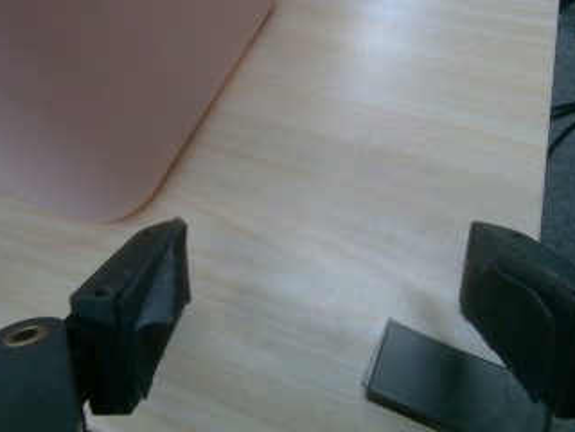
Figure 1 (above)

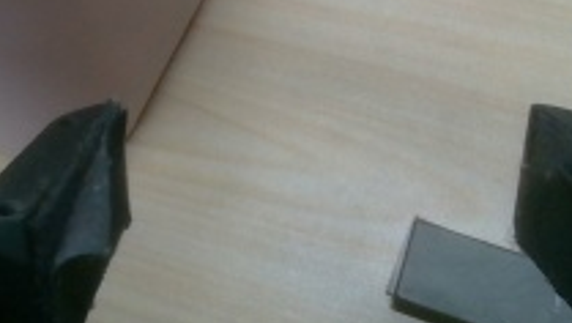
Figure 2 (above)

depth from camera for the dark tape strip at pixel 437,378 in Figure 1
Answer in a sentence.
The depth of the dark tape strip at pixel 437,378 in Figure 1 is 101 millimetres.

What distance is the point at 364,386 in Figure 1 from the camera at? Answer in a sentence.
The camera sees the point at 364,386 in Figure 1 at a depth of 104 millimetres.

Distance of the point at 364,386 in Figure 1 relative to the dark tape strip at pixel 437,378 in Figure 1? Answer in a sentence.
The estimated distance from the point at 364,386 in Figure 1 to the dark tape strip at pixel 437,378 in Figure 1 is 19 millimetres.

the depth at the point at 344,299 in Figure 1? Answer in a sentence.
In camera coordinates, the point at 344,299 in Figure 1 has a depth of 116 millimetres.

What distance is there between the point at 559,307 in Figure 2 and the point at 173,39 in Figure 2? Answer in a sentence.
The point at 559,307 in Figure 2 and the point at 173,39 in Figure 2 are 115 millimetres apart.

